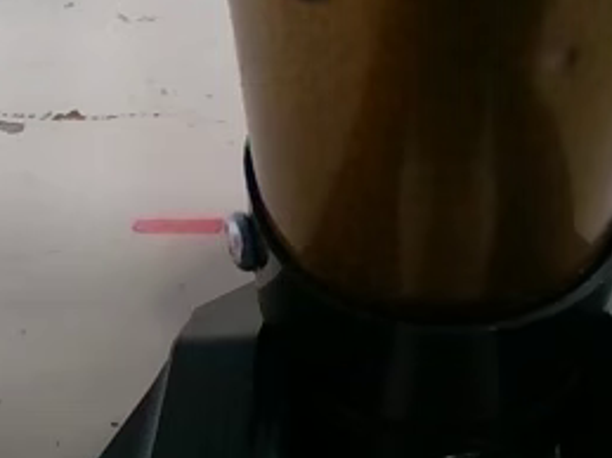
[request] What's the camera depth reading for the spot at (142, 223) in m? Round it. Digits only.
[reply] 0.12
[request] Quick sanity check: the spot at (12, 90) more than 0.2 metres out from the camera? Write 1 for yes and 0 for no.
[reply] 0
[request] i need the depth for the spot at (161, 303)
[m] Round it. Digits only.
[reply] 0.11
[request] Could you estimate how far the spot at (173, 36) is from the camera in m? Round it. Digits only.
[reply] 0.14
[request] How far is the spot at (161, 303) to the spot at (12, 90) in m? Round it. Digits only.
[reply] 0.05
